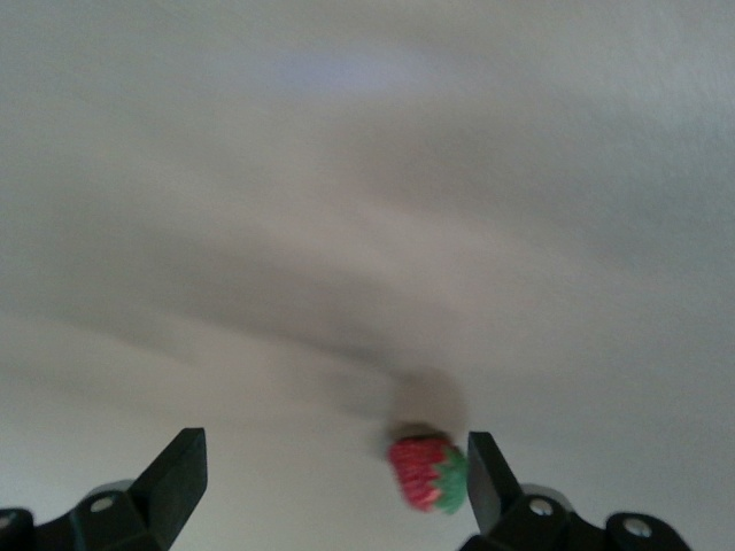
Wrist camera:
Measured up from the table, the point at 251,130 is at 0 centimeters.
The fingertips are 4 centimeters off the table.
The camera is 15 centimeters above the table.
